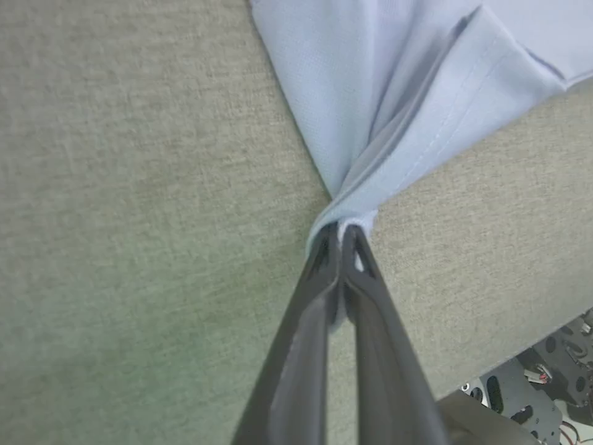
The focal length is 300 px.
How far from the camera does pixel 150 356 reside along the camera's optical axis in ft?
0.347

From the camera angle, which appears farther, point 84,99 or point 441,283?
point 441,283

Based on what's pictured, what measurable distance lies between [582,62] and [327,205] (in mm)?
173

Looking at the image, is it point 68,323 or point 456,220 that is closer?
point 68,323

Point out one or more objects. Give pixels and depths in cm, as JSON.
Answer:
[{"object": "garment", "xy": [380, 123], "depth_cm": 11.3}]

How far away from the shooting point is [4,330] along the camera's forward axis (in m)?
0.094

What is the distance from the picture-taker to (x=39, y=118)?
3.62 inches

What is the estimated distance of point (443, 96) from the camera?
10.8 centimetres

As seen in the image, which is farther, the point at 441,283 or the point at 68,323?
the point at 441,283

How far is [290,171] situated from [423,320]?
0.091 metres

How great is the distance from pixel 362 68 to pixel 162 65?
2.68 inches

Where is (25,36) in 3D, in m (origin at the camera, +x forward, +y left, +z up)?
(0.090, 0.079, 0.054)

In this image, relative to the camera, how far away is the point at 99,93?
0.312 ft

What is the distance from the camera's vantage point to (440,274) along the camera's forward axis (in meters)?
0.135

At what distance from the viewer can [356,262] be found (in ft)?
0.297

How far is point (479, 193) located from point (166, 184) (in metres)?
0.134

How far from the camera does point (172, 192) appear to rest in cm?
10.2

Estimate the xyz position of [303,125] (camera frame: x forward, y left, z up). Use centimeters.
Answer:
(11.0, -0.3, 3.6)
